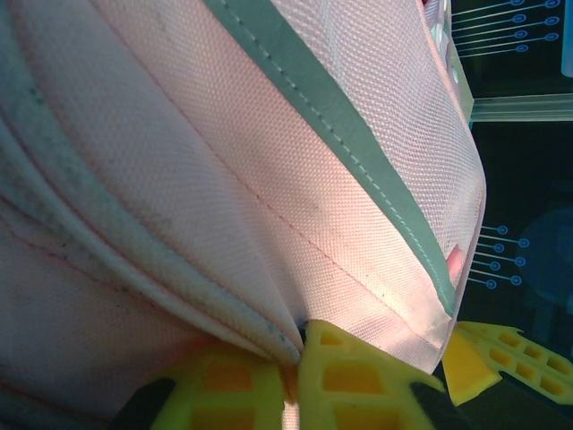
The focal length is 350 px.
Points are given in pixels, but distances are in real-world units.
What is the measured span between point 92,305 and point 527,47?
2.364ft

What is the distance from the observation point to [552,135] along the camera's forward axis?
678mm

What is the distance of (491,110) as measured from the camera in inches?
28.67

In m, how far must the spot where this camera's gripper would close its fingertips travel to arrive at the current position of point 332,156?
0.051

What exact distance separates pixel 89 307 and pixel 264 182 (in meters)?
0.046

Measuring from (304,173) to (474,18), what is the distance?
60.2cm

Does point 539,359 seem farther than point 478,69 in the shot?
No

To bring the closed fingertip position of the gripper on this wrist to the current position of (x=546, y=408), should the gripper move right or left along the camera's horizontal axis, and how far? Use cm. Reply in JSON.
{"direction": "right", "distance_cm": 11.7}

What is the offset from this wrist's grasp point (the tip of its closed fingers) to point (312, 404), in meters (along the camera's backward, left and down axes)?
(0.037, -0.003, -0.003)

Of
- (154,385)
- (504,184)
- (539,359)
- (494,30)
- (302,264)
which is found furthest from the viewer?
(504,184)

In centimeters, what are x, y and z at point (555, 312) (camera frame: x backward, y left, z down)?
(-61.7, -48.2, 17.5)

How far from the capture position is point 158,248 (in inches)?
2.56

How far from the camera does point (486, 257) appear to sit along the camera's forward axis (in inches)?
27.50

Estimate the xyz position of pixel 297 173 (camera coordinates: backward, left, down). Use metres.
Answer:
(-0.090, -0.003, -0.011)

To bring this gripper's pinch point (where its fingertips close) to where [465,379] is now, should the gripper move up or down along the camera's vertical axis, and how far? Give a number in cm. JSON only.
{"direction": "down", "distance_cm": 5.4}

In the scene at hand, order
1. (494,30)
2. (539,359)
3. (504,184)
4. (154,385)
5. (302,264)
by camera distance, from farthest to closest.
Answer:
(504,184), (494,30), (539,359), (302,264), (154,385)

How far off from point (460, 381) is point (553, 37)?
592 mm

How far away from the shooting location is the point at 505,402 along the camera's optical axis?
0.169 meters

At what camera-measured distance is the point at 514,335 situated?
20.1 centimetres

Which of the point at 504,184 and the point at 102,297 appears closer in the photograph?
the point at 102,297

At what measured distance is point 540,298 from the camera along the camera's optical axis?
0.634 metres

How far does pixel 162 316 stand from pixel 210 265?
0.052ft

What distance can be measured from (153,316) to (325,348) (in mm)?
37

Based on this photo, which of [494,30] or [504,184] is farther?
[504,184]

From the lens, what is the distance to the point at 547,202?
66.0 cm

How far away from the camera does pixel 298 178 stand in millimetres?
91

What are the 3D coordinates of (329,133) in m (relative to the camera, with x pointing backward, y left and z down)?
(-0.092, -0.011, -0.021)
